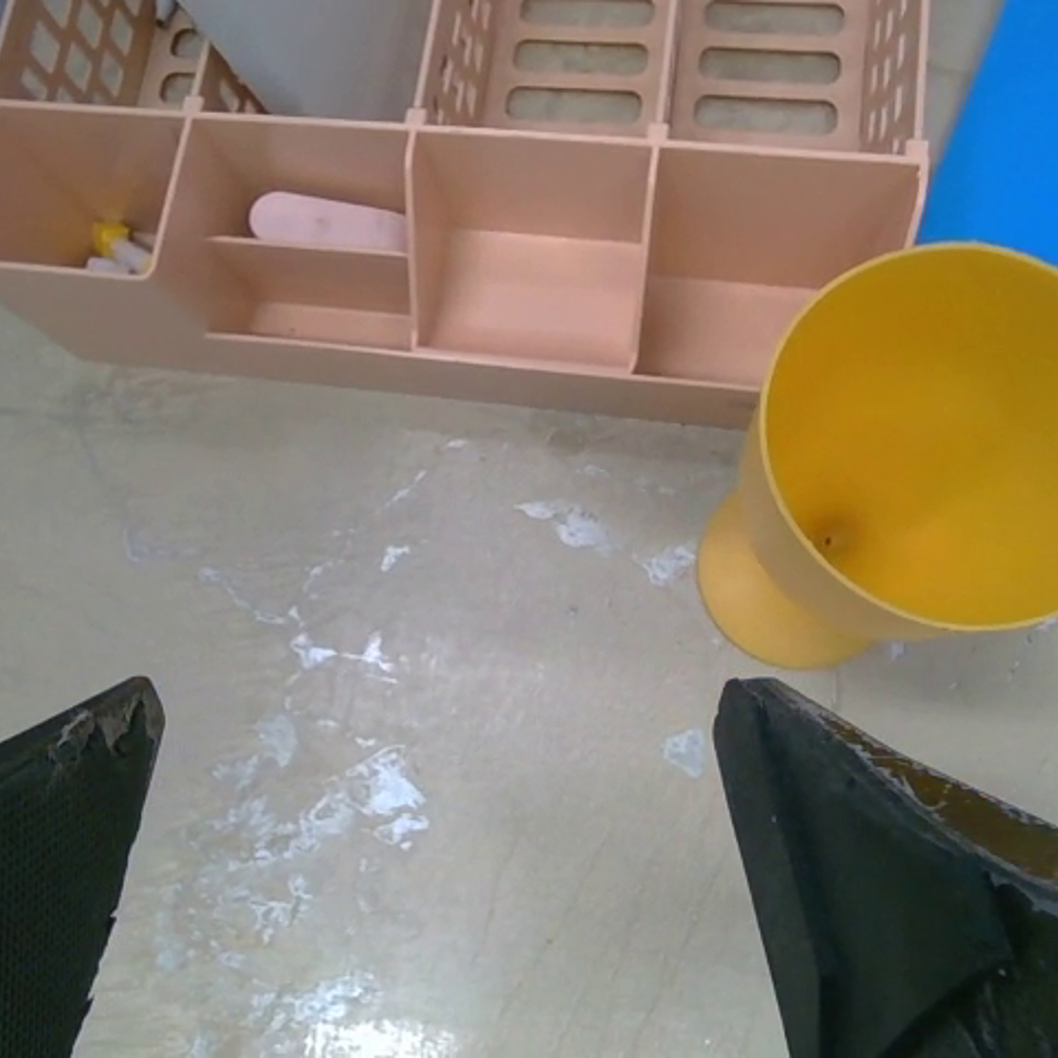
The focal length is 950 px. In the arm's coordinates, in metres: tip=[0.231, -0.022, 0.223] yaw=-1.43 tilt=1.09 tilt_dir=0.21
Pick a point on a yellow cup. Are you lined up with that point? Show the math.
Yellow cup: at (957, 461)
Spot straight below the gripper: (556, 748)
Error right in the picture ≈ 0.118 m
Error up in the picture ≈ 0.073 m
Picture right, in the arm's axes = (cos(yaw), sin(yaw)) = (cos(-1.43), sin(-1.43)) = (0.140, -0.990)
Picture up, in the arm's axes = (-sin(yaw), cos(yaw)) = (0.990, 0.140)
Move = error right × picture right + error up × picture up = 0.118 × (0.140, -0.990) + 0.073 × (0.990, 0.140) = (0.089, -0.107) m
New position = tip + move = (0.231, -0.022) + (0.089, -0.107) = (0.320, -0.129) m
Length of the move = √(0.089² + (-0.107)²) = 0.139 m
Lined up (within 0.02 m)? 0.139 ≥ 0.02, so no
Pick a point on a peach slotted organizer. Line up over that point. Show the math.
Peach slotted organizer: at (653, 159)
Spot straight below the gripper: (556, 748)
Error right in the picture ≈ 0.039 m
Error up in the picture ≈ 0.178 m
Picture right, in the arm's axes = (cos(yaw), sin(yaw)) = (cos(-1.43), sin(-1.43)) = (0.140, -0.990)
Picture up, in the arm's axes = (-sin(yaw), cos(yaw)) = (0.990, 0.140)
Move = error right × picture right + error up × picture up = 0.039 × (0.140, -0.990) + 0.178 × (0.990, 0.140) = (0.182, -0.014) m
New position = tip + move = (0.231, -0.022) + (0.182, -0.014) = (0.413, -0.036) m
Length of the move = √(0.182² + (-0.014)²) = 0.183 m
Lined up to begin with (within 0.02 m)? 0.183 ≥ 0.02, so no
